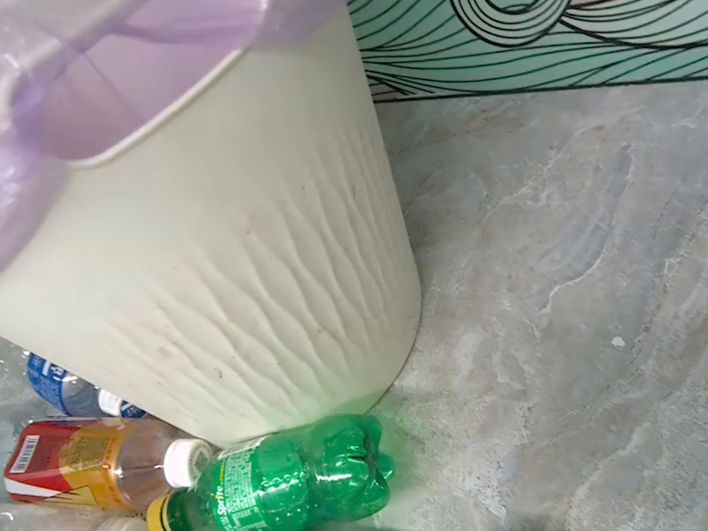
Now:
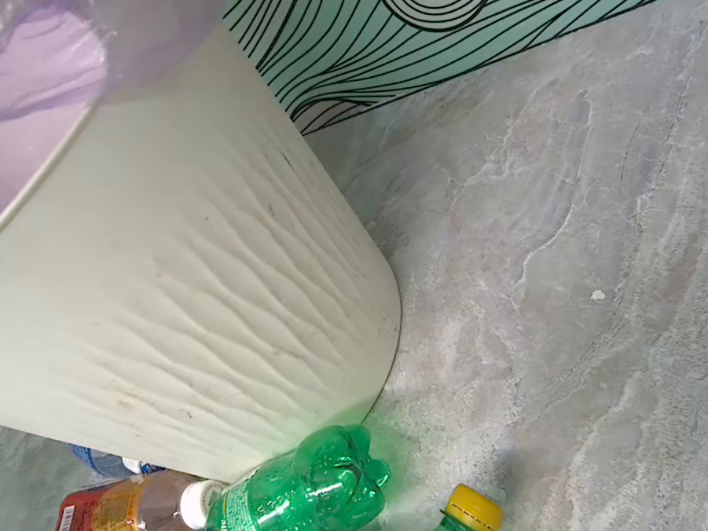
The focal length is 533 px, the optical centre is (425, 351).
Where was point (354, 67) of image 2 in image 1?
[403, 53]
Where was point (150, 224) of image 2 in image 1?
[255, 179]
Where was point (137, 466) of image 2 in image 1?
[117, 405]
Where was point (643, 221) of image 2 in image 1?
[669, 283]
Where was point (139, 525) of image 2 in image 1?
[116, 471]
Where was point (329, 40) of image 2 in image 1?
[385, 20]
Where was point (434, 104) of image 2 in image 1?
[478, 115]
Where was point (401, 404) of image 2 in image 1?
[409, 402]
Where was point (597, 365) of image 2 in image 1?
[609, 408]
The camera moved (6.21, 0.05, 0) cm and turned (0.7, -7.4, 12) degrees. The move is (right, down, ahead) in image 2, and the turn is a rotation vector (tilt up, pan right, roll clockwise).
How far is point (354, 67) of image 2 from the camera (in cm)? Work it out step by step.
Same point in image 1: (403, 53)
Lens distortion: small, but non-square pixels can throw off triangulation
Estimated depth ≈ 54.2 cm
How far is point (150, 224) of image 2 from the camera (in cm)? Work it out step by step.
Same point in image 1: (255, 179)
Lens distortion: small, but non-square pixels can throw off triangulation
Estimated depth ≈ 21.8 cm
